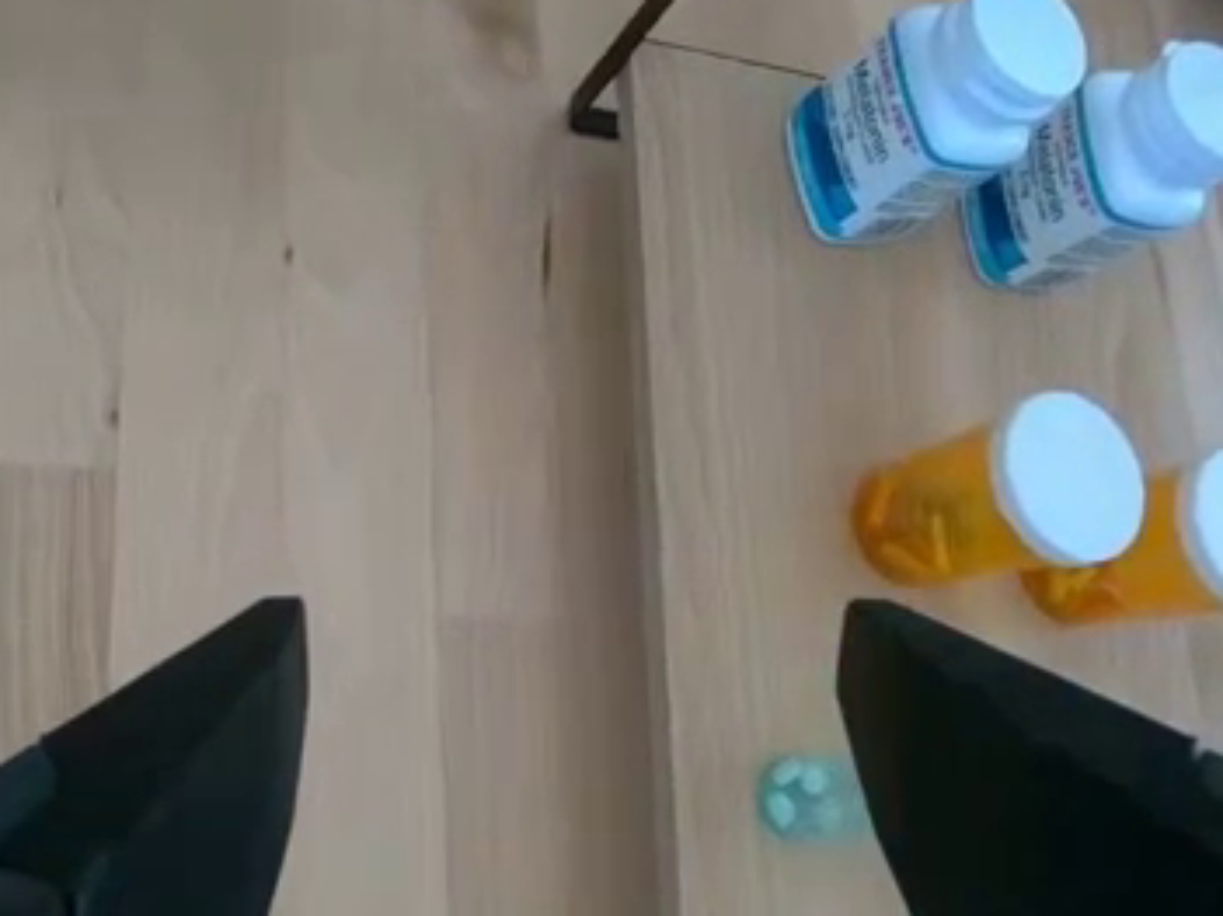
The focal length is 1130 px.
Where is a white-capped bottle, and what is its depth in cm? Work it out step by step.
Location: (918, 120)
Endpoints: (883, 34), (981, 178)
Apparent span = √((981 − 883)² + (178 − 34)²) = 174 px
Actual span ≈ 5.0 cm
Distance = focal length × actual span ÷ apparent span = 1130 × 5.0 ÷ 174 = 32.5 cm
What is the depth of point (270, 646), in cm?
9.1
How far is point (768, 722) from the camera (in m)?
0.315
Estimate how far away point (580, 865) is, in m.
0.334
